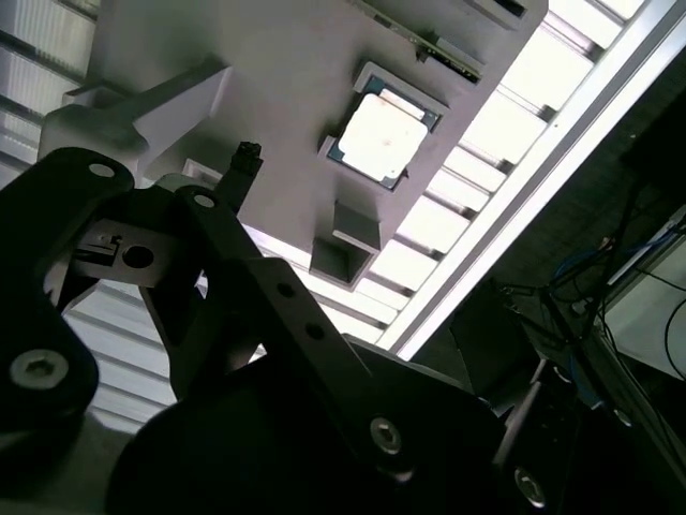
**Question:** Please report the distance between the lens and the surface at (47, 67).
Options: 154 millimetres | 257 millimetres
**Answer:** 257 millimetres

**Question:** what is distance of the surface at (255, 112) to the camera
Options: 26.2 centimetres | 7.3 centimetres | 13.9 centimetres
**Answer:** 26.2 centimetres

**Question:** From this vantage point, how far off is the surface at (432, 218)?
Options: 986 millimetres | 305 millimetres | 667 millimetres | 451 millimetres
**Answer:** 305 millimetres

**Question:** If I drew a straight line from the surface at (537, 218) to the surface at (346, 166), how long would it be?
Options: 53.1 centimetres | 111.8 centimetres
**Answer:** 111.8 centimetres

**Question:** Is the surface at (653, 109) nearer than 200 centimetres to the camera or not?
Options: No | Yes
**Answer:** Yes

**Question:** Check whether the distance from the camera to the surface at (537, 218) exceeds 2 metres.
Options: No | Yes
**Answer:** No

